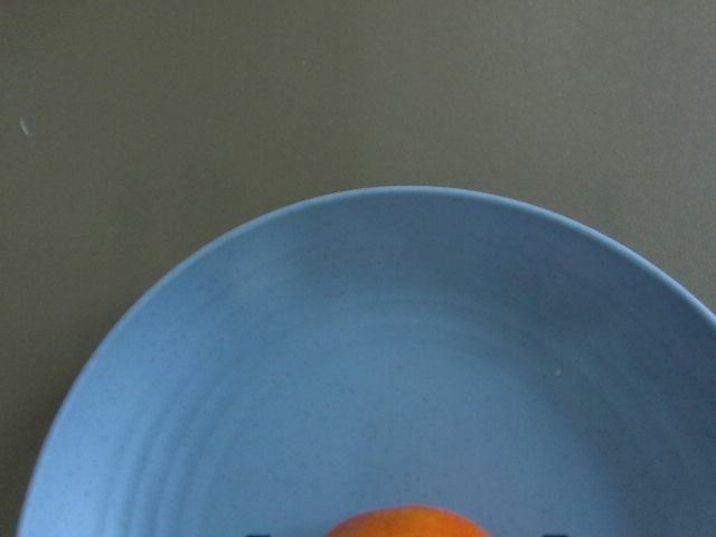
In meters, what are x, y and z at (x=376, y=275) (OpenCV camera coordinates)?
(0.006, 0.003, 0.173)

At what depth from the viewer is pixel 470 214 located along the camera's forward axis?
15.8cm

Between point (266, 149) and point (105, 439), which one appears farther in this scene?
point (266, 149)

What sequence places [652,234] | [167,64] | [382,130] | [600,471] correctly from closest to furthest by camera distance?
[600,471]
[652,234]
[382,130]
[167,64]

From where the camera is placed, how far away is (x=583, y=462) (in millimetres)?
159

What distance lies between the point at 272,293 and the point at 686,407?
0.419ft

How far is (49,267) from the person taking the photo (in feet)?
0.683

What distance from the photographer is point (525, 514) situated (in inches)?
6.22

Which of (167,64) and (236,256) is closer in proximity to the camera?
(236,256)

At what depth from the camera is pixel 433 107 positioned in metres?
0.201

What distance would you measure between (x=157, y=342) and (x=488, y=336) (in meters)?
0.107

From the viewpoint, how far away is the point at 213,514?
172mm

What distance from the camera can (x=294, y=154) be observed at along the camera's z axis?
0.205 m

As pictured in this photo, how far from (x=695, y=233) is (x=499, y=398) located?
8.9 cm

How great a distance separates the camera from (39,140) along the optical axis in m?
0.224

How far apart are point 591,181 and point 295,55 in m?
0.128

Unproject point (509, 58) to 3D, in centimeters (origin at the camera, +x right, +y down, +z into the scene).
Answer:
(5.9, -8.1, 20.2)

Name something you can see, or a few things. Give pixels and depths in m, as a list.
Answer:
- plate (369,358): 0.177 m
